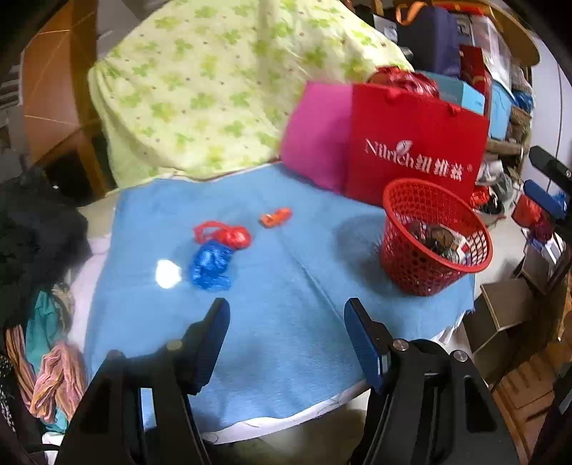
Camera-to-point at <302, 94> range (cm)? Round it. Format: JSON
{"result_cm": 76}
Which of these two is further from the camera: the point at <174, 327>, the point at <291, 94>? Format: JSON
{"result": "point at <291, 94>"}
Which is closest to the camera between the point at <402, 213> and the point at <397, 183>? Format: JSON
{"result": "point at <397, 183>"}
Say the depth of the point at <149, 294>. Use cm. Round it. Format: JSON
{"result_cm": 40}
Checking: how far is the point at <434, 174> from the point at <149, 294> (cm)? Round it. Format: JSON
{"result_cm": 69}
